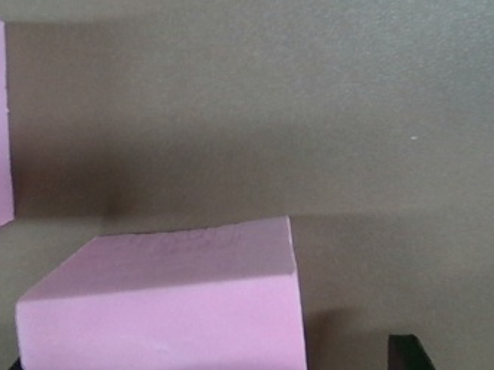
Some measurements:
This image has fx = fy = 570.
How far away is the pale pink block at (x=164, y=348) from the hand's fingertips?
49 mm
